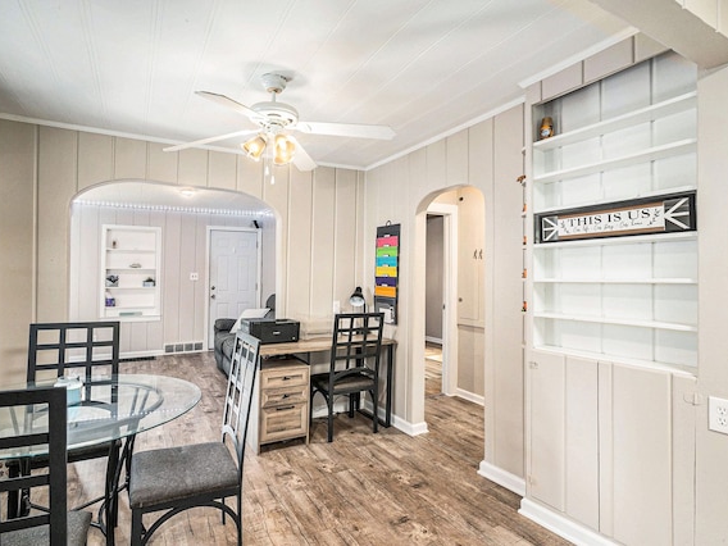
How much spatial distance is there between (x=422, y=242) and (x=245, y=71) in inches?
80.6

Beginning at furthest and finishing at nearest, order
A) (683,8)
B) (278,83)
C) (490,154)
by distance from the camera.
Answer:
(490,154) → (278,83) → (683,8)

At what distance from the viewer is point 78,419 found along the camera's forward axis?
192 cm

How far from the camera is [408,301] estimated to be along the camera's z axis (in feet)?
12.3

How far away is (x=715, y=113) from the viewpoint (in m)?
1.70

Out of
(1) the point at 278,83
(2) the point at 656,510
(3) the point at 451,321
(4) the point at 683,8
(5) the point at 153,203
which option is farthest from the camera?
(5) the point at 153,203

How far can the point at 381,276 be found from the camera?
4101 millimetres

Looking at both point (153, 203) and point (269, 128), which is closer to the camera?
point (269, 128)

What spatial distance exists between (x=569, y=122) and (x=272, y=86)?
5.53 feet

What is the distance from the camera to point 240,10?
1.75 meters

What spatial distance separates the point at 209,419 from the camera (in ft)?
13.0

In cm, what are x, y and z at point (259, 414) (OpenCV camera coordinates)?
(-81, 109, 324)

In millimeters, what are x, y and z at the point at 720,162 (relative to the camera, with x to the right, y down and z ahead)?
(1404, -437, 1684)

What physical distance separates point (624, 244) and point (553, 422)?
3.34 feet

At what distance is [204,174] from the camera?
11.9 ft

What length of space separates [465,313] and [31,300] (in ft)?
13.2

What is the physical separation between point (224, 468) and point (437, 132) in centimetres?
272

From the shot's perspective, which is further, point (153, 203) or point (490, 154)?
point (153, 203)

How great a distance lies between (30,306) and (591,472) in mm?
3745

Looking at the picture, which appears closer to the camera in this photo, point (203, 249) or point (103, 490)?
point (103, 490)

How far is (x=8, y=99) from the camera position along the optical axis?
2666 mm

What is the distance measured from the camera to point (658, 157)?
1.99m

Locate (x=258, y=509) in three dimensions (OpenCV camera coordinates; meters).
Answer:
(-0.62, 1.39, 2.48)
